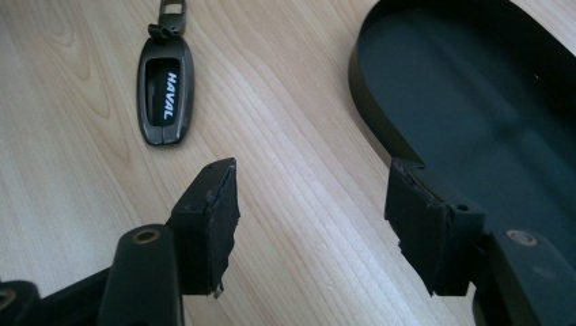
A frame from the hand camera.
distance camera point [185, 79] About 216 mm
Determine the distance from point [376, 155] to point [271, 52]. About 121 mm
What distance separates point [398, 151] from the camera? About 213 mm
